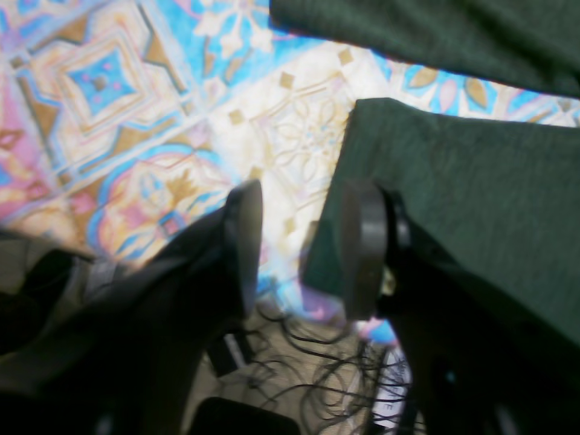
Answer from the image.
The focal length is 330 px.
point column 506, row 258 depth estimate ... 163mm.
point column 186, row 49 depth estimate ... 188mm.
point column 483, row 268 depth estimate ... 163mm.
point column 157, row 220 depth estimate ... 183mm.
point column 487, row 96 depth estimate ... 171mm.
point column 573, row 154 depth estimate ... 165mm.
